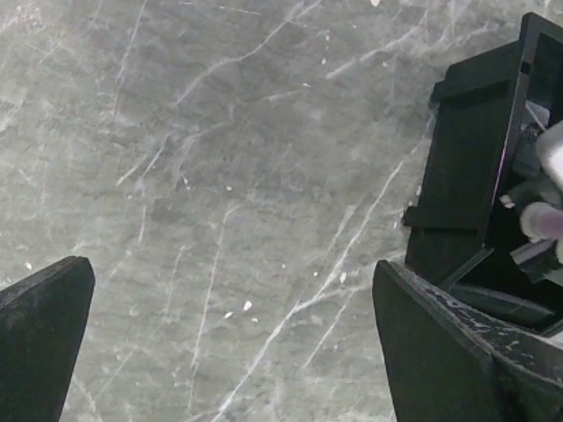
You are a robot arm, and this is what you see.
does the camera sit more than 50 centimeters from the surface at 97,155 no
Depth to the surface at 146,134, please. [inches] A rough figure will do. approximately 12 inches
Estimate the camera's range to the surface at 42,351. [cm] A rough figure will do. approximately 11 centimeters
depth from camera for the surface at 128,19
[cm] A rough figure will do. approximately 30 centimeters
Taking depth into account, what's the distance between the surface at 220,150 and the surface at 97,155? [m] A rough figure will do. approximately 0.07 meters
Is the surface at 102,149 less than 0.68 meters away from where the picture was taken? yes
